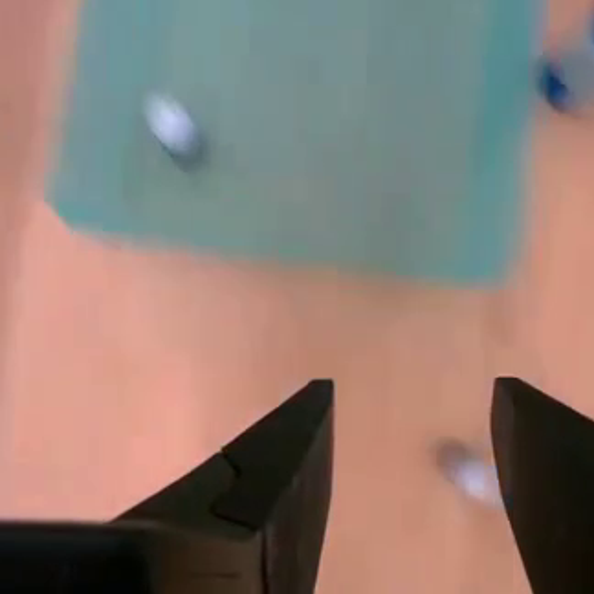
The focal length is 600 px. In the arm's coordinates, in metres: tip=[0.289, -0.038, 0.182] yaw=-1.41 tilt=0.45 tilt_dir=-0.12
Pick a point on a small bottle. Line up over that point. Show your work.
Small bottle: at (464, 472)
Spot straight below the gripper: (314, 371)
Gap right in the image: about 0.079 m
Gap up in the image: about -0.052 m
Image right, in the arm's axes = (cos(yaw), sin(yaw)) = (cos(-1.41), sin(-1.41)) = (0.160, -0.987)
Image up, in the arm's axes = (-sin(yaw), cos(yaw)) = (0.987, 0.160)
Move = gap right * image right + gap up * image up = 0.079 * (0.160, -0.987) + (-0.052) * (0.987, 0.160) = (-0.039, -0.086) m
Goal = tip + move = (0.289, -0.038) + (-0.039, -0.086) = (0.250, -0.124) m
Distance to move = sqrt((-0.039)^2 + (-0.086)^2) = 0.094 m
Lined up to begin with (within 0.02 m)? 0.094 >= 0.02, so no
